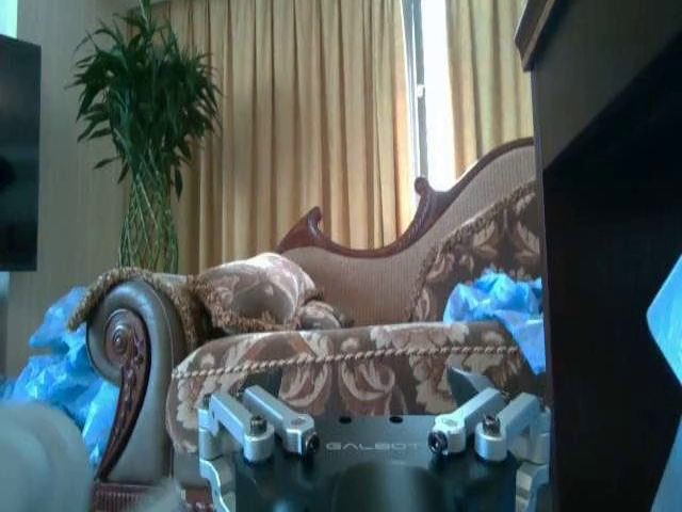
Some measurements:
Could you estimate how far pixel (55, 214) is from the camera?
~2.28 m
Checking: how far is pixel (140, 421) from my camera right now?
~0.98 m
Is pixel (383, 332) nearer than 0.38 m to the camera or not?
no
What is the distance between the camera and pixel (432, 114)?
~2.44 m
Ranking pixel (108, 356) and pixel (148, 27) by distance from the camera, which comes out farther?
pixel (148, 27)
